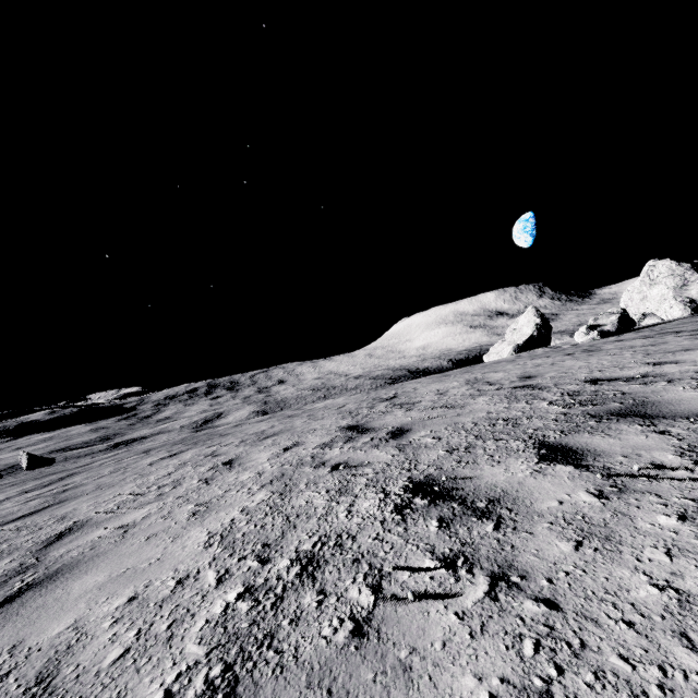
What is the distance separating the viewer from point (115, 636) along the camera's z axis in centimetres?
172

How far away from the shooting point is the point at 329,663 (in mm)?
1259

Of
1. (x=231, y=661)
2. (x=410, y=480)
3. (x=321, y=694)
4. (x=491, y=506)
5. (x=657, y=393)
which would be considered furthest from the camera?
(x=657, y=393)

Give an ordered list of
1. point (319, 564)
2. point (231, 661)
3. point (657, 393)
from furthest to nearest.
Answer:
point (657, 393) → point (319, 564) → point (231, 661)

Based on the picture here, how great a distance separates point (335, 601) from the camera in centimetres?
158

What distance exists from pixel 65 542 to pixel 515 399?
222 inches

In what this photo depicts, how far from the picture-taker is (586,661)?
3.39 ft

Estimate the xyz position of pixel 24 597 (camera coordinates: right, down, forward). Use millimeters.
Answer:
(-2244, 1716, 2414)

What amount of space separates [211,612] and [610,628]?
169cm

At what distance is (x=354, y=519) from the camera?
234cm

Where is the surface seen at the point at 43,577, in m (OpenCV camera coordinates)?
(-2.36, 1.76, 2.70)

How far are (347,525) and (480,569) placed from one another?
3.18 ft

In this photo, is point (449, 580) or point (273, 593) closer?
point (449, 580)

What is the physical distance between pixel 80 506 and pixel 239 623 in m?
5.04

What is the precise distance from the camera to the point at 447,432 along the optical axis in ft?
13.4

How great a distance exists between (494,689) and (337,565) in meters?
0.98

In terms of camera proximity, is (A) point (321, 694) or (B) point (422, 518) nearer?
(A) point (321, 694)

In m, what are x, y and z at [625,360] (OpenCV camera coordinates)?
(5.03, 0.21, 6.34)

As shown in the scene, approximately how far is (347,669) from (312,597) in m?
0.47

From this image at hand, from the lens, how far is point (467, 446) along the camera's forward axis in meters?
3.34

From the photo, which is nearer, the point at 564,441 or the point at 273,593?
the point at 273,593

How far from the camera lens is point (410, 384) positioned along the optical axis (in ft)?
46.9

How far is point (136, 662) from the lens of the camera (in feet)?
4.93
